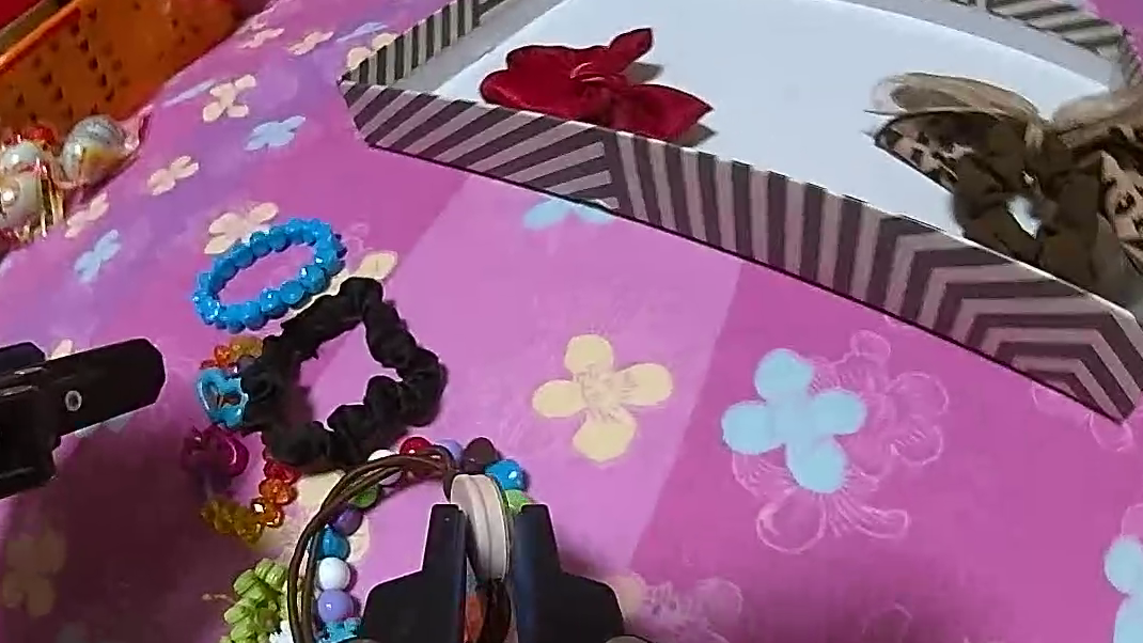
### Verify: width of the black scrunchie at column 351, row 432 > 4 centimetres? Answer yes or no.
yes

### Please report the distance between the lens and the black scrunchie at column 351, row 432. Measure in centimeters. Leave out the unit.
17.9

### Please tell me the depth of the striped box as seen from the camera. Measure in centimeters. Leave out the unit.
12.2

